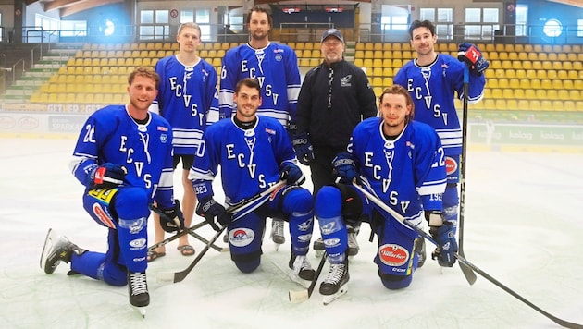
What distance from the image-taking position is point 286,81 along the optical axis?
2918 millimetres

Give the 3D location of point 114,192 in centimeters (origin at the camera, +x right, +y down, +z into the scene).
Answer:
(-70, 11, 204)

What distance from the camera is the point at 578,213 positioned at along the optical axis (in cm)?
394

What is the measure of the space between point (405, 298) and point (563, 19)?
16.7 metres

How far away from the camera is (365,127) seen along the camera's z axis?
91.9 inches

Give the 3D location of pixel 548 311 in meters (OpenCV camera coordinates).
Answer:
(1.03, 0.59, 2.07)

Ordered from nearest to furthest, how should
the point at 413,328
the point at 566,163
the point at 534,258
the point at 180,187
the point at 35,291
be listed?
the point at 413,328
the point at 35,291
the point at 534,258
the point at 180,187
the point at 566,163

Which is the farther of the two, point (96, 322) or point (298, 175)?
point (298, 175)

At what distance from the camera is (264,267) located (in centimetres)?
264

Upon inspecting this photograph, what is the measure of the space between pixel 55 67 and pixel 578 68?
12747 mm

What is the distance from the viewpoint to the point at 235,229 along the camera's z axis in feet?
8.15

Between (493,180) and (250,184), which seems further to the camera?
(493,180)

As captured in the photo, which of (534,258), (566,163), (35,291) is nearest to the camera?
(35,291)

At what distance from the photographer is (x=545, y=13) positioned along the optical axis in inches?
620

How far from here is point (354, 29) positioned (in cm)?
1415

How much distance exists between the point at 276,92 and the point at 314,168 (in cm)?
47

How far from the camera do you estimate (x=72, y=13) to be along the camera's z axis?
17.9 metres

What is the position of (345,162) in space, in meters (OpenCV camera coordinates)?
(0.24, -0.01, 2.25)

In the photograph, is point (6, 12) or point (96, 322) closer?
point (96, 322)

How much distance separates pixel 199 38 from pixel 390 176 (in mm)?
1353

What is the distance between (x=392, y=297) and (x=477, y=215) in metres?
1.92

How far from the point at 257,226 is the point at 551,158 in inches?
250

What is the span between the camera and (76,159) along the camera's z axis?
210cm
